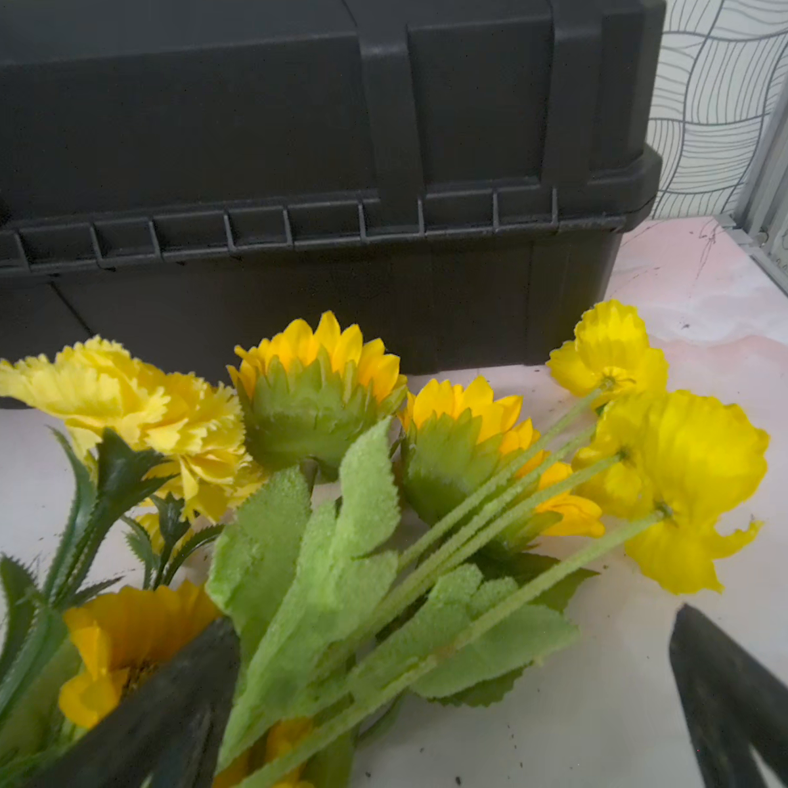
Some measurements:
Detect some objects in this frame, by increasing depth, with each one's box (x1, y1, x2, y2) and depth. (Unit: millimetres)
yellow artificial poppy: [213, 717, 314, 788]; 111 mm
artificial sunflower: [574, 391, 769, 594]; 139 mm
yellow artificial poppy: [59, 582, 221, 729]; 139 mm
yellow artificial poppy: [626, 519, 761, 595]; 150 mm
artificial sunflower: [401, 377, 603, 547]; 175 mm
yellow artificial poppy: [573, 395, 661, 519]; 177 mm
artificial sunflower: [229, 312, 405, 479]; 179 mm
yellow artificial poppy: [548, 300, 668, 408]; 229 mm

